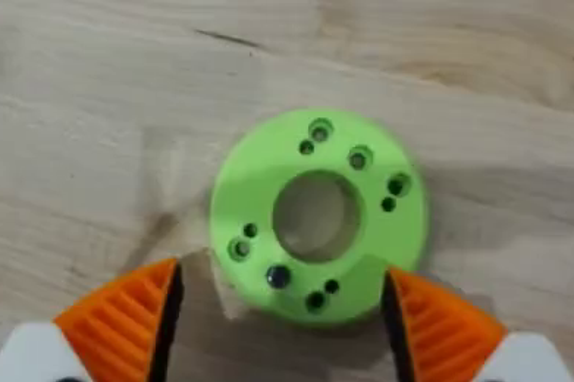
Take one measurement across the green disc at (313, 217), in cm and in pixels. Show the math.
True size ≈ 8.7 cm
Opposite edges: (238, 293), (393, 138)
Size in pixels = √((393 - 238)² + (293 - 138)²) = 219 px
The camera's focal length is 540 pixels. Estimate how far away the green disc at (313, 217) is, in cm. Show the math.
Depth = focal length · true size / size in pixels = 540 · 8.7 / 219 = 21.5 cm
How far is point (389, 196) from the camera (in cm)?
21.6
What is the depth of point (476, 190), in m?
0.232
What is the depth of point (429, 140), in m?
0.231
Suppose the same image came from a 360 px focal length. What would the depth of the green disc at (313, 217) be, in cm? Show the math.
Depth = focal length · true size / size in pixels = 360 · 8.7 / 219 = 14.3 cm
